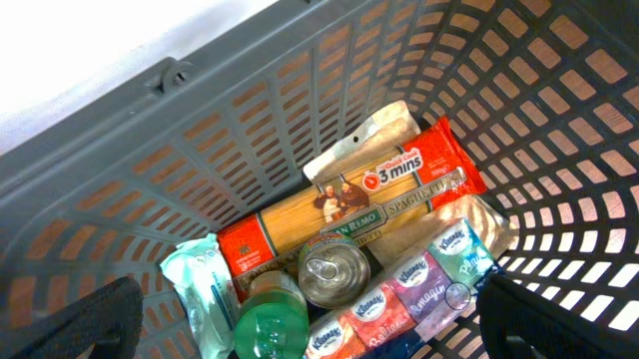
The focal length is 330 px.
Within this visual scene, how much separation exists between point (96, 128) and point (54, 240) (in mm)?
82

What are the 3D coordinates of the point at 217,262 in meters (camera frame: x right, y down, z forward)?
(-0.107, 0.086, 0.334)

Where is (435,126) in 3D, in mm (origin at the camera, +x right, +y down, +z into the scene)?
(138, -65, 386)

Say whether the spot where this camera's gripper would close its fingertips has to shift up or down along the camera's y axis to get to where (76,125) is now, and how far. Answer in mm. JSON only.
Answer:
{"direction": "up", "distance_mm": 60}

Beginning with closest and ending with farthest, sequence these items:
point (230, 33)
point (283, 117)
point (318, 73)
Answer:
point (230, 33), point (318, 73), point (283, 117)

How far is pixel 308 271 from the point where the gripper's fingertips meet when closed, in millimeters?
247

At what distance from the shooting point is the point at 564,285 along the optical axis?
0.270m

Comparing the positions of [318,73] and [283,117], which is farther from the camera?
[283,117]

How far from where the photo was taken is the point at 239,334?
0.280 meters

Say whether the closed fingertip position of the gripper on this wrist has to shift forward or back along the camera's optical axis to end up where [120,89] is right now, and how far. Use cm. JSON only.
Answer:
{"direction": "forward", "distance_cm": 6.3}

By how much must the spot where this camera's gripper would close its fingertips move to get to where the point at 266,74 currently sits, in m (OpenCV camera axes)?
(-0.033, -0.100, 0.107)

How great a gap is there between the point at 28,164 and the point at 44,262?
0.232 ft

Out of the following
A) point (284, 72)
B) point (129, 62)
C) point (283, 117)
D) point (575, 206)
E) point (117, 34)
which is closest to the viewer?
point (284, 72)

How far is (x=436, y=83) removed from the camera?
35.6 cm

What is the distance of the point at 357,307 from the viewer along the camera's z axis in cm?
32.0

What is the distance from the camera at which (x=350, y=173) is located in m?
0.373

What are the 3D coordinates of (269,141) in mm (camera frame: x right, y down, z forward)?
(-45, -34, 284)

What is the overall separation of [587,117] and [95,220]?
14.42 inches

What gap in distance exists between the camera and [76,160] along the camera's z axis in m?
0.158

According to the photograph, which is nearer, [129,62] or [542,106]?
[542,106]

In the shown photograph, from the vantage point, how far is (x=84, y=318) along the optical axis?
6.8 cm

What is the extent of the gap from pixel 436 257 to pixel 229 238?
22.1cm

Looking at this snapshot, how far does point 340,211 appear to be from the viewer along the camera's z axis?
359 mm

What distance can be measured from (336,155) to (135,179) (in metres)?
0.243

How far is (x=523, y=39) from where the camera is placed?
25.8 centimetres

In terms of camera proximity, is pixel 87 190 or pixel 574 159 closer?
pixel 87 190

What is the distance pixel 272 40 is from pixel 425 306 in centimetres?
27.5
